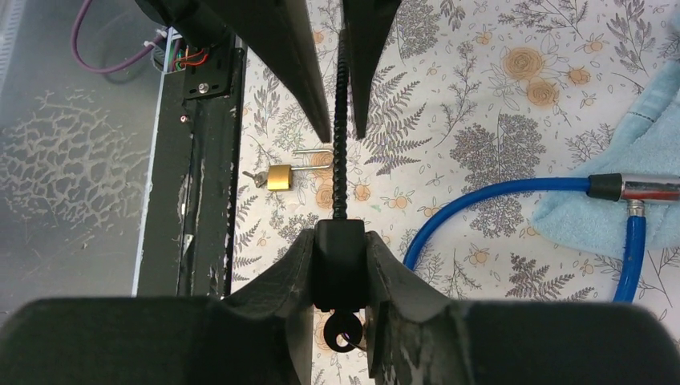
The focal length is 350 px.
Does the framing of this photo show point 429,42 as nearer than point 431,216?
No

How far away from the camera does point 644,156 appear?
0.292 metres

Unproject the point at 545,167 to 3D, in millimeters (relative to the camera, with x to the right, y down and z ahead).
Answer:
(199, -29, 338)

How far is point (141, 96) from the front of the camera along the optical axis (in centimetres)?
50.1

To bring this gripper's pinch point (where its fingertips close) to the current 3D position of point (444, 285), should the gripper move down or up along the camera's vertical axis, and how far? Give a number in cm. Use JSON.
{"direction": "down", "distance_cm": 6.8}

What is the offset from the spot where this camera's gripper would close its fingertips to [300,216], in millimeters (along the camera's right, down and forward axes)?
(-48, 4, 243)

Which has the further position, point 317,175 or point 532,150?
point 317,175

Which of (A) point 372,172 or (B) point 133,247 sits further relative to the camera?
(B) point 133,247

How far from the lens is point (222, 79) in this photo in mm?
459

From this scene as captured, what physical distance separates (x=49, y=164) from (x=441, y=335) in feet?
2.156

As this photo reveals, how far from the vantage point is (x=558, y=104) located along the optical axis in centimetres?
34.9

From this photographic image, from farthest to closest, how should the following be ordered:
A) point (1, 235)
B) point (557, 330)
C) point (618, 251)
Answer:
point (1, 235)
point (618, 251)
point (557, 330)

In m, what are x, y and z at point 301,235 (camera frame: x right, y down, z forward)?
(-0.016, 0.015, 0.135)

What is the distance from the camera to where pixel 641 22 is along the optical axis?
1.144ft

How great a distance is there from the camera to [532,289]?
0.315 metres

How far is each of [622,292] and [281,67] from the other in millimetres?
322

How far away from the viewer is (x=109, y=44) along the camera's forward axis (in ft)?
1.806

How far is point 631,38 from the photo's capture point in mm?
347

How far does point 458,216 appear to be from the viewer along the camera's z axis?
1.142 ft

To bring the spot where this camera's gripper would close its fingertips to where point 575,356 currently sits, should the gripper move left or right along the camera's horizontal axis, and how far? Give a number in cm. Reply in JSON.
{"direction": "right", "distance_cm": 2.1}

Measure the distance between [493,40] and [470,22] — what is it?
0.037 m

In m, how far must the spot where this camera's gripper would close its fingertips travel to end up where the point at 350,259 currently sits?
0.028

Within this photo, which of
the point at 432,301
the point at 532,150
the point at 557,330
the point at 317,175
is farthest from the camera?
the point at 317,175

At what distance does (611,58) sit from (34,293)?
0.745 metres

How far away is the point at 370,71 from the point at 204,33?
0.420 meters

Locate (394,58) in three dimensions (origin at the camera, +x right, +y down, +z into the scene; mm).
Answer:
(60, -165, 412)

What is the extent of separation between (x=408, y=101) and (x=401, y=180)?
0.093 meters
